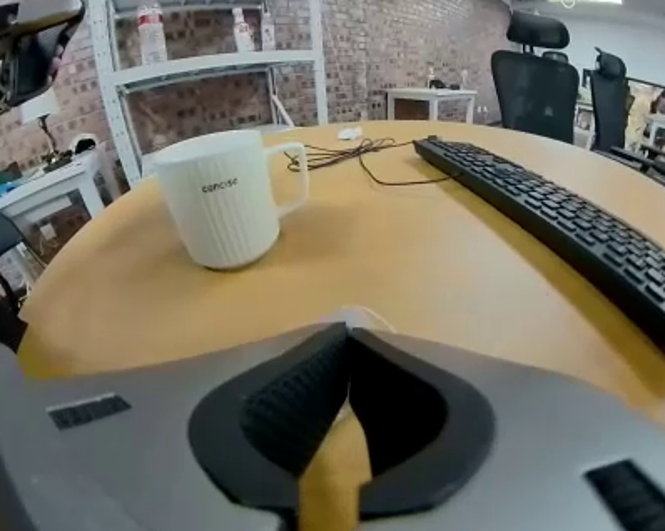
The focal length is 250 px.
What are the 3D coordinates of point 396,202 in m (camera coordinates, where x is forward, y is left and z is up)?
(0.262, -0.070, 0.067)

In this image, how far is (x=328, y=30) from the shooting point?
1316 millimetres

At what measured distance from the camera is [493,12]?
1939 mm

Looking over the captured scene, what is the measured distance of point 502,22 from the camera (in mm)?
2110

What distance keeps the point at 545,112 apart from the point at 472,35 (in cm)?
259.8

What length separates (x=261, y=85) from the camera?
1.338 metres

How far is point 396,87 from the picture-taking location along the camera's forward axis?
1.897 m

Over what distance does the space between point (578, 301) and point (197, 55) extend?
1.784 metres

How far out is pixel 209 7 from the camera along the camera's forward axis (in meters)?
0.868

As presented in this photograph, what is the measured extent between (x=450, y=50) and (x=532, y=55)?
2.060 m

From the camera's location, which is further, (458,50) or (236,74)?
(458,50)

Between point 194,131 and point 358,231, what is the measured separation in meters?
1.569

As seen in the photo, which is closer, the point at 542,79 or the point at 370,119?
the point at 542,79

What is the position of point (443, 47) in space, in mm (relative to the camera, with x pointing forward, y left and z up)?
(1896, -1175, 2291)

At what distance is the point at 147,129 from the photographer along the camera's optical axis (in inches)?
45.21

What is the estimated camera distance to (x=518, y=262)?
170 millimetres

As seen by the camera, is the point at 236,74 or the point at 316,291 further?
the point at 236,74

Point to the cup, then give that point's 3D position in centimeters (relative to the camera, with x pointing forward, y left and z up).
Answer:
(221, 197), at (16.8, 7.9, 4.5)
